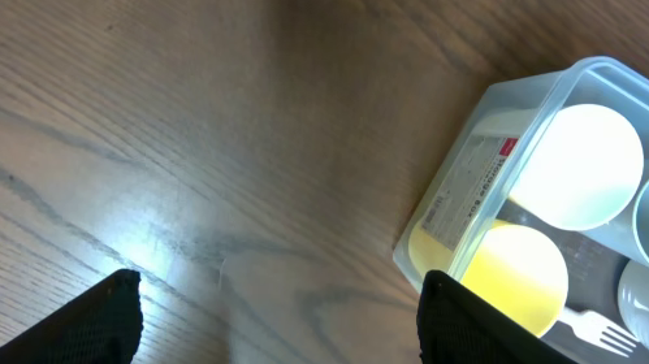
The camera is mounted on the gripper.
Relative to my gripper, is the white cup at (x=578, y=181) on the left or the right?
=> right
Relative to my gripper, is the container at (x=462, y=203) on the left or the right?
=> right
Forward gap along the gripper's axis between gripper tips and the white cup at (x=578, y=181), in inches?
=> approx. 5.6 inches
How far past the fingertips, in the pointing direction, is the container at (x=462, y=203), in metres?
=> approx. 0.153 metres
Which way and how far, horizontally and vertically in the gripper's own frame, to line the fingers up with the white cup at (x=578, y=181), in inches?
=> 7.1 inches right; 2.2 inches down
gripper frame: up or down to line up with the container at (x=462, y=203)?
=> down
